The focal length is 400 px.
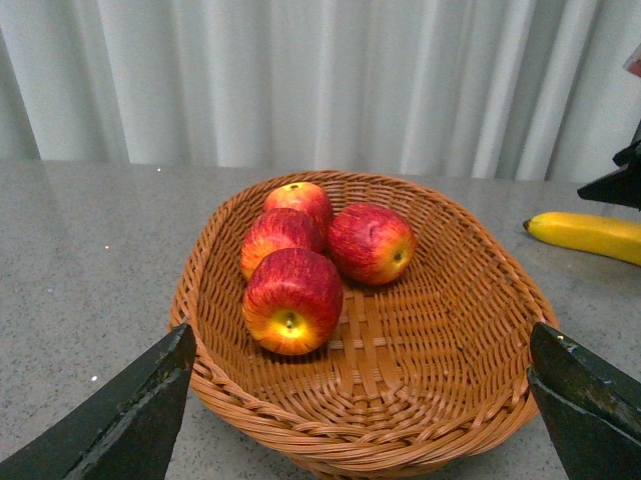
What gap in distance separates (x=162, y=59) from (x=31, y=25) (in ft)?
0.587

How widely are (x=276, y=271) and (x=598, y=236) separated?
376 mm

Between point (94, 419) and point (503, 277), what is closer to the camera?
point (94, 419)

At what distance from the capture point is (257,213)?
399mm

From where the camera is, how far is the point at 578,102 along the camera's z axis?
24.27 inches

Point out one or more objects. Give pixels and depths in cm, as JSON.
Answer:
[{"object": "apples", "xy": [292, 301], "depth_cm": 24.3}, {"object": "banana", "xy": [591, 237], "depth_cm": 43.3}]

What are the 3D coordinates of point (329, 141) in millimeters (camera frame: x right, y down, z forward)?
(14, -167, 637)

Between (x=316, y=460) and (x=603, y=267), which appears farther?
(x=603, y=267)

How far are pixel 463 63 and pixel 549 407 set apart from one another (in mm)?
623

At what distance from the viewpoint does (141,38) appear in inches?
22.93

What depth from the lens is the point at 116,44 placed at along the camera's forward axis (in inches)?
22.47

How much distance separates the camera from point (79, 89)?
63.4 centimetres

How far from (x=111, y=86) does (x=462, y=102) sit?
1.808 feet

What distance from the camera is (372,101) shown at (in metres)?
0.636

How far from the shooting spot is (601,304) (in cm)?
36.5

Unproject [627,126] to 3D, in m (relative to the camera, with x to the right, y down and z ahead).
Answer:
(0.467, -0.182, 0.601)

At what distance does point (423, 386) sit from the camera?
0.258 meters

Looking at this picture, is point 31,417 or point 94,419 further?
point 31,417
